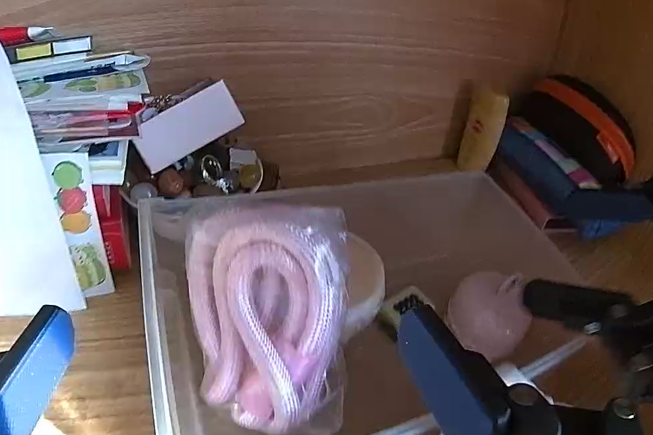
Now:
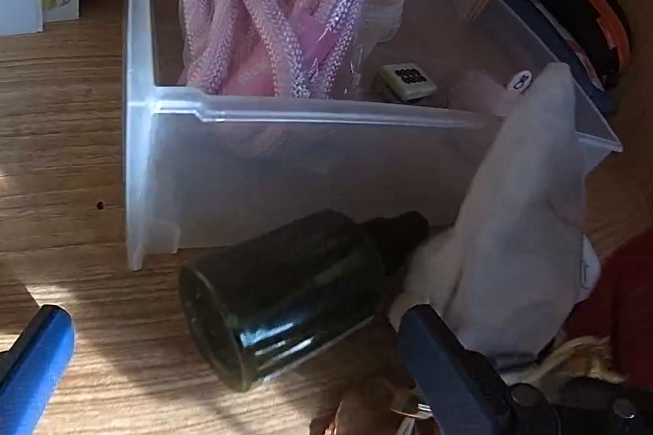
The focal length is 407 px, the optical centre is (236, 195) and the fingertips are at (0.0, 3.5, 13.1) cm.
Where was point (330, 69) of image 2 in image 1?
[315, 382]
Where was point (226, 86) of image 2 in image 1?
[238, 395]
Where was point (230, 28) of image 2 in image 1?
[234, 357]
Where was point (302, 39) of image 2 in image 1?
[289, 367]
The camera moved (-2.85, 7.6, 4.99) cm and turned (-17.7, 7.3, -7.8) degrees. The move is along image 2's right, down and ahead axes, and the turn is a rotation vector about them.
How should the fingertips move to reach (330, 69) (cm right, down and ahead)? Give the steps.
Match in image 1: (315, 382)
Lens distortion: too large to triangulate
Depth by eye ≈ 13.8 cm
Right of the camera ≈ 3.4 cm
Down from the camera ≈ -4.5 cm
Offset = (right, down, depth) - fingertips = (3.4, -4.5, 13.8) - (0.0, 3.5, 13.1) = (3.4, -8.0, 0.7) cm
Would the fingertips close on that exact spot? no
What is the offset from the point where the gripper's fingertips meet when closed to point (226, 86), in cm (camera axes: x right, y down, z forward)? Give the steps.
Match in image 1: (238, 395)
Lens distortion: too large to triangulate
Depth by eye ≈ 14.8 cm
Right of the camera = (x - centre x) · depth / focal length = (226 - 236) · 14.8 / 407 = -0.4 cm
Down from the camera = (y - centre y) · depth / focal length = (86 - 195) · 14.8 / 407 = -4.0 cm
Offset = (right, down, depth) - fingertips = (-0.4, -4.0, 14.8) - (0.0, 3.5, 13.1) = (-0.4, -7.5, 1.7) cm
Would the fingertips close on that exact spot? no
